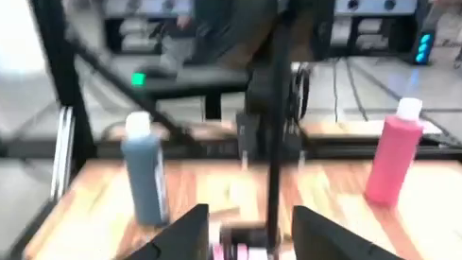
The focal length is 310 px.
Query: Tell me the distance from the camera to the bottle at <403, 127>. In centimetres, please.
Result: 42.1 cm or so.
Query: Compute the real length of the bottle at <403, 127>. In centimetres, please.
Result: Around 16.4 cm, longest side.
